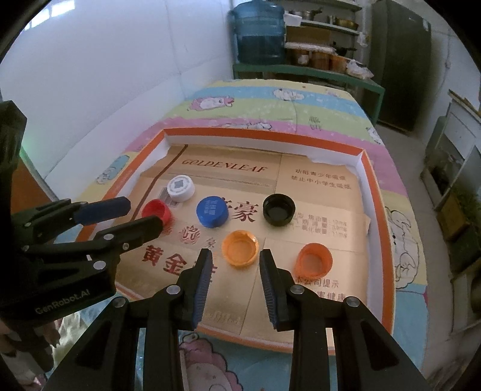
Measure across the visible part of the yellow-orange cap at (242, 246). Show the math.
Real size ≈ 3.1 cm
Edge pixels: (225, 259), (256, 238)
Size in the image = √((256 − 225)² + (259 − 238)²) = 37 px
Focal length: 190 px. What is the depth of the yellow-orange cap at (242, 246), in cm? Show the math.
Distance from the camera = focal length × real size ÷ size in the image = 190 × 3.1 ÷ 37 = 15.9 cm
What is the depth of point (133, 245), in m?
0.11
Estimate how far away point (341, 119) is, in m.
0.32
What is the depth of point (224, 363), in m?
0.10
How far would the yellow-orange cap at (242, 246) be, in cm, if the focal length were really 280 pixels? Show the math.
Distance from the camera = focal length × real size ÷ size in the image = 280 × 3.1 ÷ 37 = 23.5 cm
